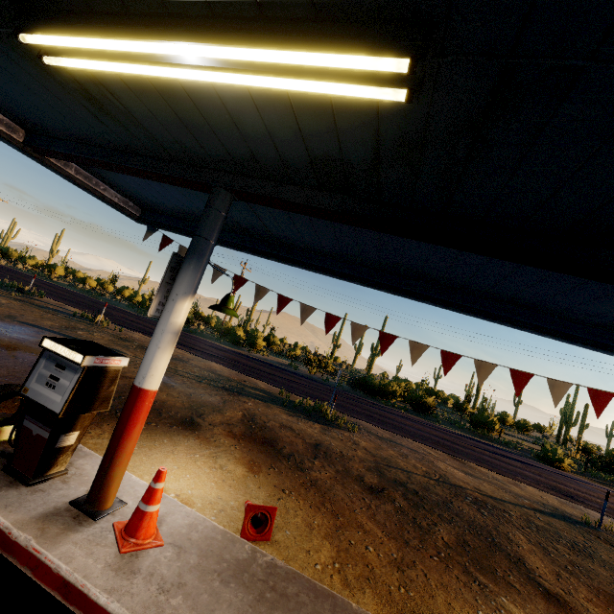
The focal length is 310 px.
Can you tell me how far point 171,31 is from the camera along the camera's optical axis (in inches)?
74.3

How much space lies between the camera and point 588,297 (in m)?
3.72

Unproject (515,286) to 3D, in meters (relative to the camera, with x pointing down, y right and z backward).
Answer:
(-0.28, 2.80, -4.12)

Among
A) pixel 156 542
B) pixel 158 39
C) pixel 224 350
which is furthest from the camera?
pixel 224 350

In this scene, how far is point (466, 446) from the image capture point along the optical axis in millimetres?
15008

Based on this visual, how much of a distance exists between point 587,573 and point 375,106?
30.4 ft

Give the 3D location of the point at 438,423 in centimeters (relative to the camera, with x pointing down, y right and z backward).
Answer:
(793, 897, -2088)

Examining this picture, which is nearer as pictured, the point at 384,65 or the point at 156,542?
the point at 384,65

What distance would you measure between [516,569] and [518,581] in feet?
1.36

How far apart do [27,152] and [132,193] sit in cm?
158

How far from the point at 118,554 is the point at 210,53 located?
165 inches

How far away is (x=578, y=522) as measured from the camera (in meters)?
8.82

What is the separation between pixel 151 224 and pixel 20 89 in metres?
3.33

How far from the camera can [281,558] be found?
3848 millimetres

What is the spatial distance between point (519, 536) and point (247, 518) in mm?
6370

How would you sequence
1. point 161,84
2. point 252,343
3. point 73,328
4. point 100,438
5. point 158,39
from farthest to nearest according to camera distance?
1. point 252,343
2. point 73,328
3. point 100,438
4. point 161,84
5. point 158,39

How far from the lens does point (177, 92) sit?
103 inches

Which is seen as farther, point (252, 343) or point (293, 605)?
point (252, 343)

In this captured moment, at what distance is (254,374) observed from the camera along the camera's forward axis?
15.3m

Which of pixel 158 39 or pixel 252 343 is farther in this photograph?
pixel 252 343

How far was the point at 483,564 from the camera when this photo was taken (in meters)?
5.22

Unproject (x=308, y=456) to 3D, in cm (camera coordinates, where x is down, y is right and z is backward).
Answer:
(354, 3, -729)

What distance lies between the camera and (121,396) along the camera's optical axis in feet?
23.5
